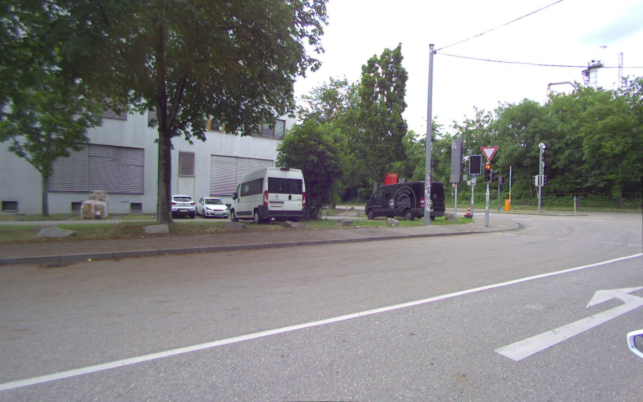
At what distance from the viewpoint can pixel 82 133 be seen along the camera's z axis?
70.4 feet

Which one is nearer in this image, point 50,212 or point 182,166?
point 50,212

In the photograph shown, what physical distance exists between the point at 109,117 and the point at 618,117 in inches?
1819

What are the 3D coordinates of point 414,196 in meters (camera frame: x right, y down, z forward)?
(5.26, -0.40, 19.15)

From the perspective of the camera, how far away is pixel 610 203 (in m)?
33.3

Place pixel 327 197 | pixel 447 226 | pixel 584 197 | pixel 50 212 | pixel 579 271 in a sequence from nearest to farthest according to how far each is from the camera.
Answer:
pixel 579 271
pixel 447 226
pixel 327 197
pixel 50 212
pixel 584 197

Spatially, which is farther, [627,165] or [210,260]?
[627,165]

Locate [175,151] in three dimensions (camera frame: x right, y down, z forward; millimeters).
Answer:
(-12086, -4041, 26850)

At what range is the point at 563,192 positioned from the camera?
37687mm

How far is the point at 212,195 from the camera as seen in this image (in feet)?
84.2

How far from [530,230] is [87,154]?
28454 mm

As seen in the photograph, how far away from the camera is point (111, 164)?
24657 millimetres

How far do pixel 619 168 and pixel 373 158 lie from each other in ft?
78.9

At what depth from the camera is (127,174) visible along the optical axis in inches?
992

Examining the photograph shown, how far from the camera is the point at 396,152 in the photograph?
1149 inches

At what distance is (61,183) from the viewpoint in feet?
75.8

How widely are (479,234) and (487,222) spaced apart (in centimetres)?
546

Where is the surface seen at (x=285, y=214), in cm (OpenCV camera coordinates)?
(-169, 49, 1462)

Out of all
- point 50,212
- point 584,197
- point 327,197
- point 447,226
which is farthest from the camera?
point 584,197

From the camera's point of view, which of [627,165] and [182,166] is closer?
[182,166]

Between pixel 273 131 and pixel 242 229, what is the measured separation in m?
21.0

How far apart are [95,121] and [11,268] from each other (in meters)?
17.5

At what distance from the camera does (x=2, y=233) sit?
962 cm
